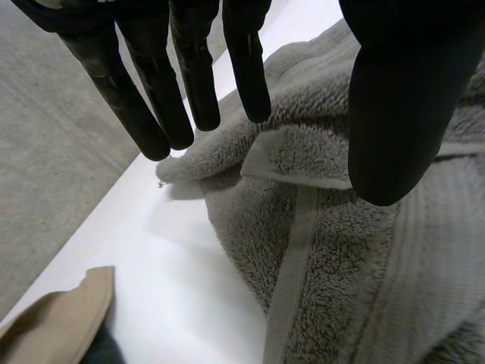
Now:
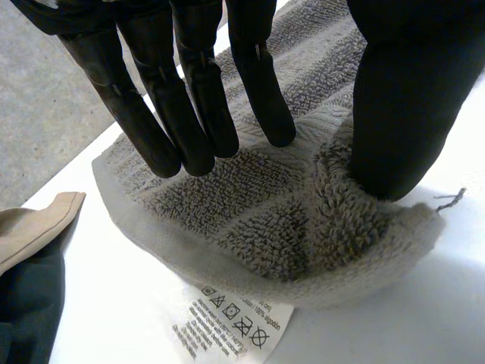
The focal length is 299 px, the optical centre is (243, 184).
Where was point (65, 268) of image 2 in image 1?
[122, 350]
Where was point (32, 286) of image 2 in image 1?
out of view
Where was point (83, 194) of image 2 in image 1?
[112, 267]
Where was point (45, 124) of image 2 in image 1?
[49, 198]
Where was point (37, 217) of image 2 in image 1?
[73, 299]
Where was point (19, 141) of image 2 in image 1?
[26, 219]
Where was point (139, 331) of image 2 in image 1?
out of view
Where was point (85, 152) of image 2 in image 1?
[91, 218]
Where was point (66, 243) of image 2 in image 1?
[113, 322]
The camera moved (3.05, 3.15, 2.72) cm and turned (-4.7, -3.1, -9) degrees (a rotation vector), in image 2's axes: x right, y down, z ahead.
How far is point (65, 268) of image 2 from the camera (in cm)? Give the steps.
Same point in image 1: (122, 350)
Lens distortion: small
Without the rotation = (122, 350) rotated by (4.7, 3.1, 9) degrees = (124, 298)
Shift in x = 124 - 65 = 59 px
Pixels from centre = 124 - 243 = -119 px
Depth = (focal length * move right - pixels from centre * move ahead) / shift = (299 * 3.05 - (-119) * 2.72) / 59 = (911.95 - (-323.68)) / 59 = 1235.63 / 59 = 20.9 cm
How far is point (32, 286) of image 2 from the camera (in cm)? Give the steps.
Same point in image 1: out of view, so can't triangulate
Depth by eye ≈ 17.9 cm
